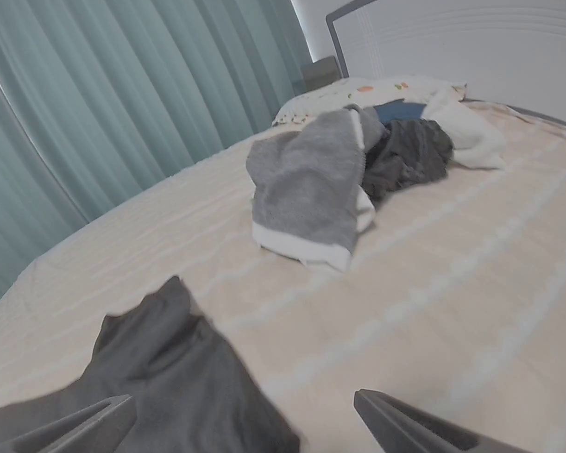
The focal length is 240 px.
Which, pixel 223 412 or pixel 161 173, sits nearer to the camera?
pixel 223 412

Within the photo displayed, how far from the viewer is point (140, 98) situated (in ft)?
3.77

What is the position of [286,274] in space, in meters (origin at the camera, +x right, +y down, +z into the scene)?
(0.004, 0.052, 0.257)

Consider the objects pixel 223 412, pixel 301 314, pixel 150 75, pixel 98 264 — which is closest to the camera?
pixel 223 412

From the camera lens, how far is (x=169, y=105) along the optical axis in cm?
123.1

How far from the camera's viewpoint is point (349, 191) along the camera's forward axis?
258 mm

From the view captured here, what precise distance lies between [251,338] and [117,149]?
147.0 centimetres

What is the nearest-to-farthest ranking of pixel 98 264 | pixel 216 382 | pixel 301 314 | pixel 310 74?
pixel 216 382, pixel 301 314, pixel 98 264, pixel 310 74

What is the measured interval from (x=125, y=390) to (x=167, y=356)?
5.3cm

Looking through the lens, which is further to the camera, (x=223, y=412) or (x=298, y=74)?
(x=298, y=74)

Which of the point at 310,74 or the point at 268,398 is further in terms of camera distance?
the point at 310,74

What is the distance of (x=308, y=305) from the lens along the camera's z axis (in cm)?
21.3

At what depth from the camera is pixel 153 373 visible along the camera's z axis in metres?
0.17

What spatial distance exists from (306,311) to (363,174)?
195mm

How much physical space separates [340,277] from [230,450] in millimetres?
177

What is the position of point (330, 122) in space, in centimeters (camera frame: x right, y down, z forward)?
(6.0, -12.8, 29.4)

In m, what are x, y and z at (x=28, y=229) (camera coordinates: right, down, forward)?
(-1.686, -0.082, 1.081)

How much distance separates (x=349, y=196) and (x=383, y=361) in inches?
6.50

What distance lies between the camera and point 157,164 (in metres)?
1.33

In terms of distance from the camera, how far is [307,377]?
154mm

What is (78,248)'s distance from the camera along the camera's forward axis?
673 millimetres

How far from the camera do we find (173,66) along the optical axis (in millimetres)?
1158

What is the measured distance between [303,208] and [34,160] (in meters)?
1.69
